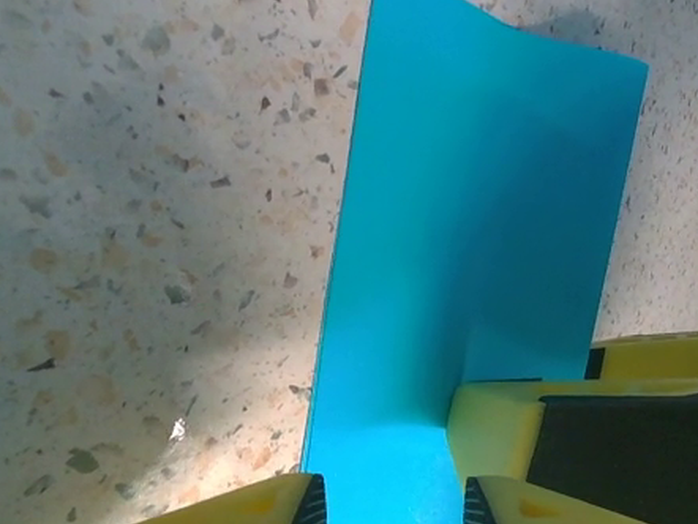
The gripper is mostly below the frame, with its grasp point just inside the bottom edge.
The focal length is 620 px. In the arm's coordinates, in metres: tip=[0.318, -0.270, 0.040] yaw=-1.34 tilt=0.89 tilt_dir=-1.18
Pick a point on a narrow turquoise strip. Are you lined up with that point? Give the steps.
Narrow turquoise strip: pixel (479, 215)
Where the gripper would land if lowered vertically: (269, 430)
Offset right in the image: about 0.060 m
Offset up in the image: about 0.029 m
Image right, in the arm's axes = (cos(yaw), sin(yaw)) = (cos(-1.34), sin(-1.34)) = (0.229, -0.973)
Image up, in the arm's axes = (-sin(yaw), cos(yaw)) = (0.973, 0.229)
Move = offset right * image right + offset up * image up = 0.060 * (0.229, -0.973) + 0.029 * (0.973, 0.229) = (0.042, -0.052) m
Target = tip + move = (0.318, -0.270) + (0.042, -0.052) = (0.360, -0.322) m
Length of the move = sqrt(0.042^2 + (-0.052)^2) = 0.067 m
Lined up (within 0.02 m)? 0.067 >= 0.02, so no
